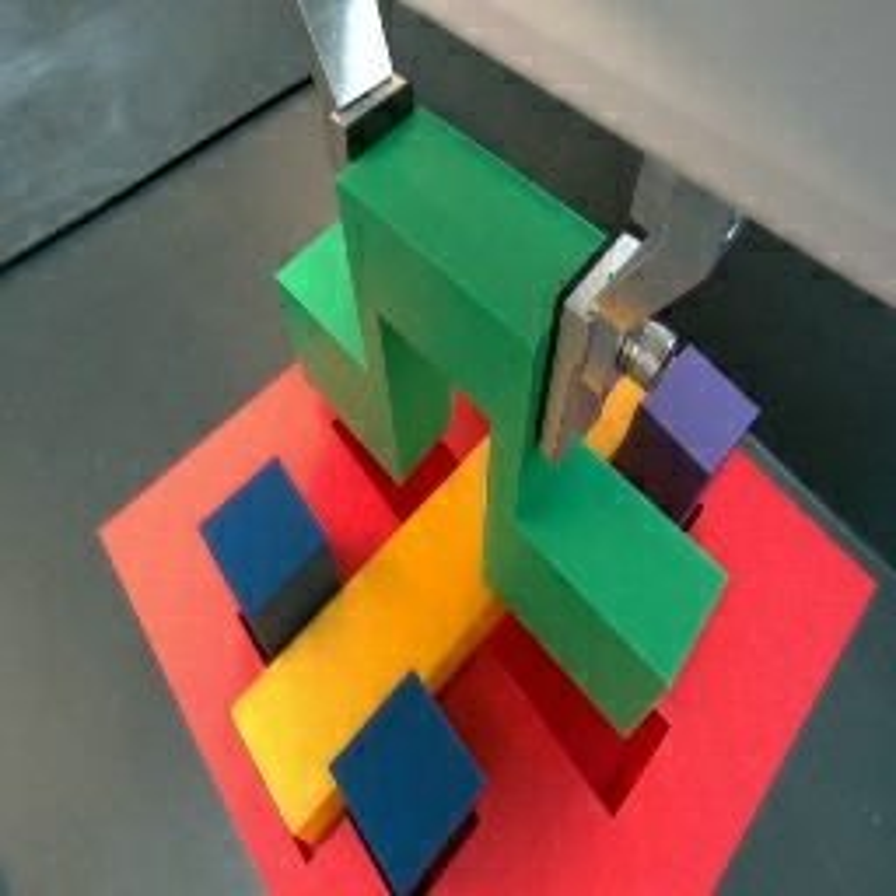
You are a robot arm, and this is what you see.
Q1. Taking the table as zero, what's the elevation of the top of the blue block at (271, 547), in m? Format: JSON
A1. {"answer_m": 0.108}

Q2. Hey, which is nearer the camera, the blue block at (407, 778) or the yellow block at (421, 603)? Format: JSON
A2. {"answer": "blue block"}

